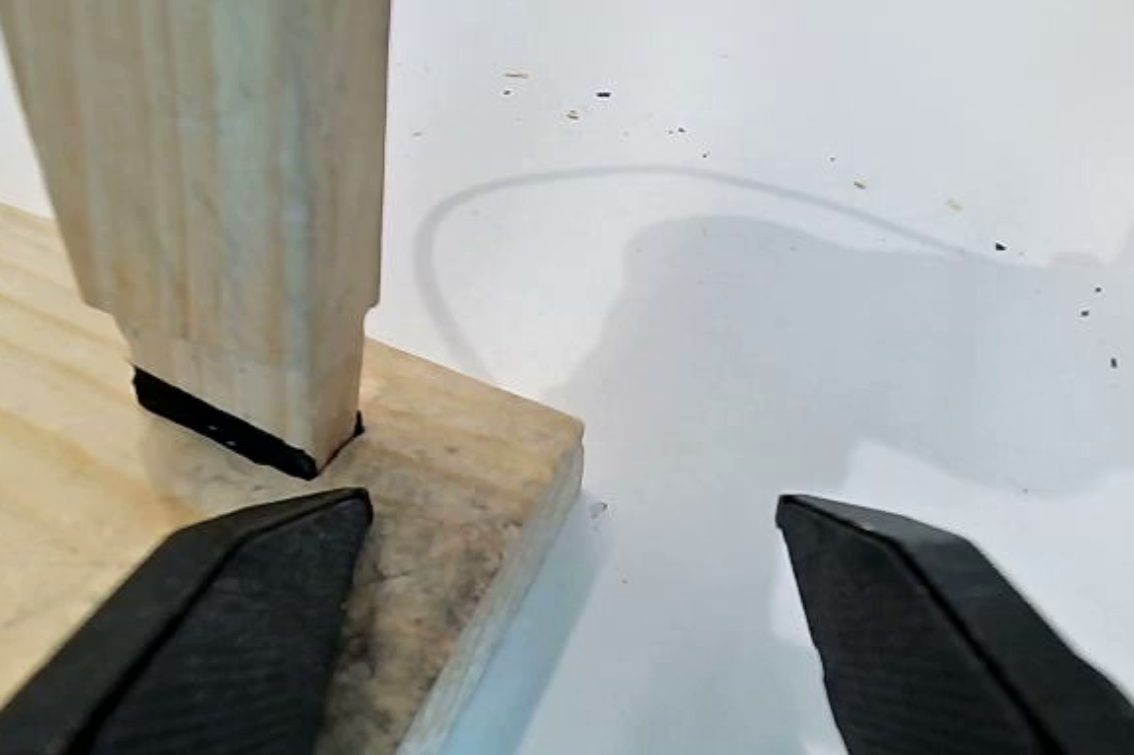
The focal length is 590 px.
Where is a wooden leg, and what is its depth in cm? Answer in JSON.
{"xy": [206, 89], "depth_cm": 7.0}
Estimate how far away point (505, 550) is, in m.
0.098
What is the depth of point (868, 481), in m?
0.140
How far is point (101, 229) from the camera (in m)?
0.087
